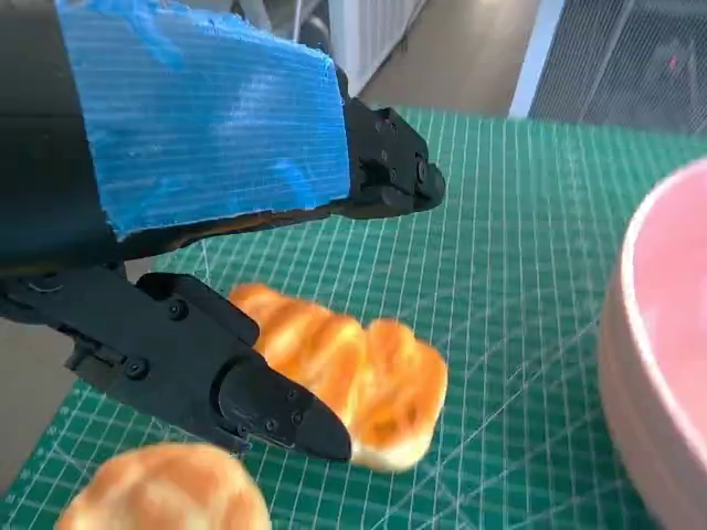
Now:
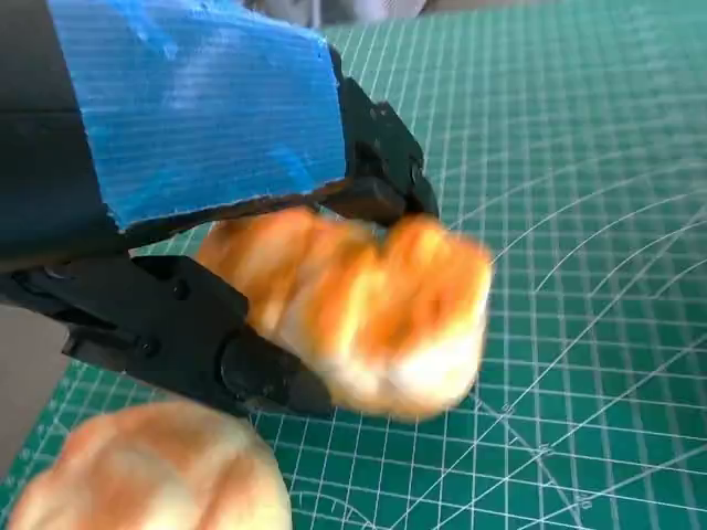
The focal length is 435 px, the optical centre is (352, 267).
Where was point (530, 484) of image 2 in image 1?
[450, 523]
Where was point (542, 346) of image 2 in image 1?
[468, 418]
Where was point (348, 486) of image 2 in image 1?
[314, 520]
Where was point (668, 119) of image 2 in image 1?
[576, 243]
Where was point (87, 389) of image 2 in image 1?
[87, 418]
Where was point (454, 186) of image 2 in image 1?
[415, 274]
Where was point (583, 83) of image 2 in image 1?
[520, 200]
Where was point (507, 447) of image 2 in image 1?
[436, 496]
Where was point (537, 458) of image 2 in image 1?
[456, 505]
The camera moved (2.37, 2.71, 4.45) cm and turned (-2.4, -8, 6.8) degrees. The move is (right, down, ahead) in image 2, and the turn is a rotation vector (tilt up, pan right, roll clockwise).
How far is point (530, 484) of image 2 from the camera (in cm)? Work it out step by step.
Same point in image 1: (450, 523)
Lens distortion: small
With the camera's turn undone = (450, 523) rotated by (2.4, 8, -6.8) degrees = (543, 493)
Parallax in x = 543 − 530 = 13 px
Pixels from centre = 543 − 352 = 191 px
Depth = (focal length × move right − pixels from centre × move ahead) / parallax = (435 × 2.37 − 191 × 4.45) / 13 = (1030.95 − 849.95) / 13 = 181 / 13 = 13.9 cm
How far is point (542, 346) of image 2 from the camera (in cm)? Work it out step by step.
Same point in image 1: (468, 418)
Lens distortion: small
With the camera's turn undone = (468, 418) rotated by (2.4, 8, -6.8) degrees = (551, 386)
Parallax in y = 386 − 346 = 40 px
Pixels from centre = 386 − 267 = 119 px
Depth = (focal length × move down − pixels from centre × move ahead) / parallax = (435 × 2.71 − 119 × 4.45) / 40 = (1178.85 − 529.55) / 40 = 649.3 / 40 = 16.2 cm
